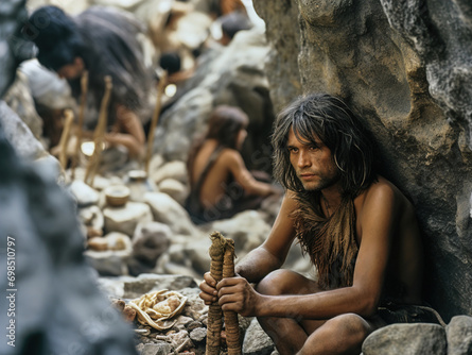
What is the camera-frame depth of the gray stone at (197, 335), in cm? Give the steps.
Edges: (189, 334), (206, 334)
Physical size parallel to the image plane ≈ 9.3 cm
Apparent size = 206 - 189 = 17 px
Focal length ≈ 650 px
Distance = focal length * physical size / apparent size = 650 * 9.3 / 17 = 355.6 cm
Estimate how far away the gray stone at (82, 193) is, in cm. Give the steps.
Edges: (72, 192), (98, 192)
Physical size parallel to the image plane ≈ 26.4 cm
Apparent size = 98 - 72 = 26 px
Distance = focal length * physical size / apparent size = 650 * 26.4 / 26 = 660.0 cm
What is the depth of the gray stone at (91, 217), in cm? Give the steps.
Edges: (79, 215), (103, 215)
Physical size parallel to the image plane ≈ 23.6 cm
Apparent size = 103 - 79 = 24 px
Distance = focal length * physical size / apparent size = 650 * 23.6 / 24 = 639.2 cm
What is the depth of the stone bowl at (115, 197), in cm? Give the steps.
Edges: (103, 192), (130, 192)
Physical size parallel to the image plane ≈ 26.9 cm
Apparent size = 130 - 103 = 27 px
Distance = focal length * physical size / apparent size = 650 * 26.9 / 27 = 647.6 cm
